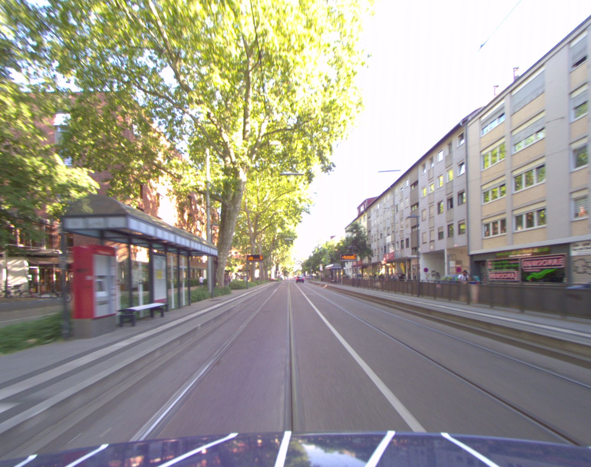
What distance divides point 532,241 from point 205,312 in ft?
70.6

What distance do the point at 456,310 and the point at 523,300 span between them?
6.78 ft

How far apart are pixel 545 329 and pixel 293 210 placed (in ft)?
138

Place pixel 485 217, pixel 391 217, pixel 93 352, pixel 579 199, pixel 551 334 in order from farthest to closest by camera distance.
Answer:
1. pixel 391 217
2. pixel 485 217
3. pixel 579 199
4. pixel 551 334
5. pixel 93 352

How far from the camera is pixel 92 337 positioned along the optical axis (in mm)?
6091

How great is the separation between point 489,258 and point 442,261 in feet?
43.3

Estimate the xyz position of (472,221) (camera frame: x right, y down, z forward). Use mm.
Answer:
(15420, -909, 27555)

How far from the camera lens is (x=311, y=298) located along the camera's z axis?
20588 millimetres

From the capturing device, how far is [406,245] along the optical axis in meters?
43.3

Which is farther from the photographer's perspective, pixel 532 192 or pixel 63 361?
pixel 532 192

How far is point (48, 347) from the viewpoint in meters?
6.06

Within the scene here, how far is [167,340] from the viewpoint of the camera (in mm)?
6248

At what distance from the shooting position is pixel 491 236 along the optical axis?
2498 centimetres

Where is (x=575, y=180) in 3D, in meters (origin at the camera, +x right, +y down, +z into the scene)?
(15.70, -2.81, 18.16)

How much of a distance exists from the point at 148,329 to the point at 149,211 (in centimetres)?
3177

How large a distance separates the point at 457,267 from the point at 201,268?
42769mm

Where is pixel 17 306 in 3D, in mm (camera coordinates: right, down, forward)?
(-12667, 3323, 13230)

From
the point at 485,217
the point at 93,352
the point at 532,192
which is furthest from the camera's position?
the point at 485,217

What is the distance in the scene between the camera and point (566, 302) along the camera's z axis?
7980 millimetres

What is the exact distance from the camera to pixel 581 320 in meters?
7.47

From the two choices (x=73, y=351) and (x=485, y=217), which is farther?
(x=485, y=217)

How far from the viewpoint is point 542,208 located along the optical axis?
20.3m

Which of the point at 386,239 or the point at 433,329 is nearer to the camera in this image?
the point at 433,329
